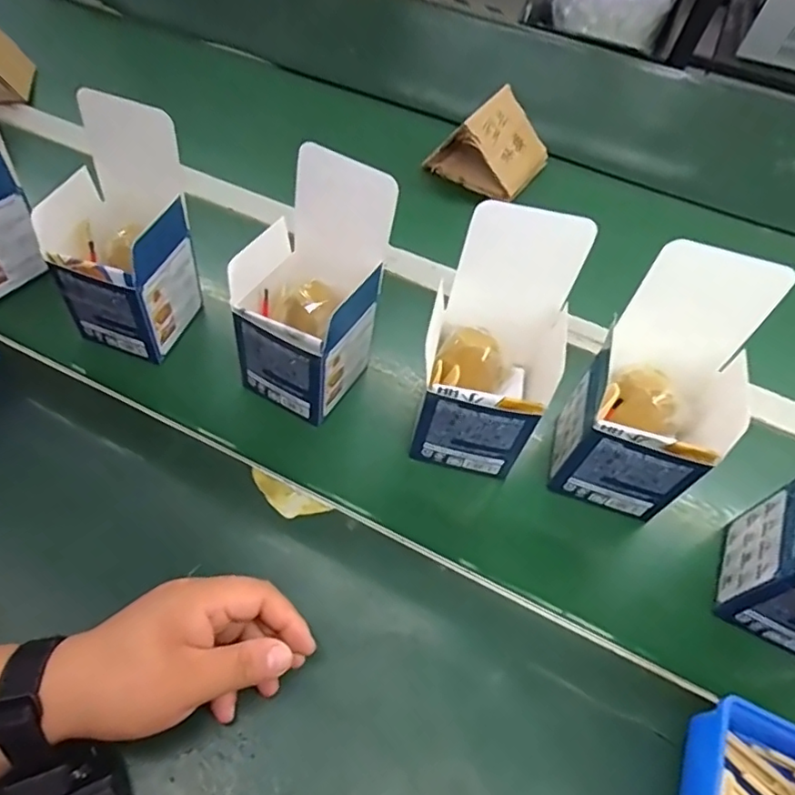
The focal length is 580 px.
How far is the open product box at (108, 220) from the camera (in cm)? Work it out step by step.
Edge pixels: (89, 89), (132, 355)
Real size ≈ 21.9 cm
Apparent size = √((132 − 89)² + (355 − 89)²) = 269 px
Distance from the camera = focal length × real size ÷ apparent size = 580 × 21.9 ÷ 269 = 47.2 cm
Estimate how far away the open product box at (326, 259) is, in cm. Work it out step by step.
Edge pixels: (328, 148), (280, 407)
Real size ≈ 20.1 cm
Apparent size = √((328 − 280)² + (407 − 148)²) = 263 px
Distance from the camera = focal length × real size ÷ apparent size = 580 × 20.1 ÷ 263 = 44.3 cm
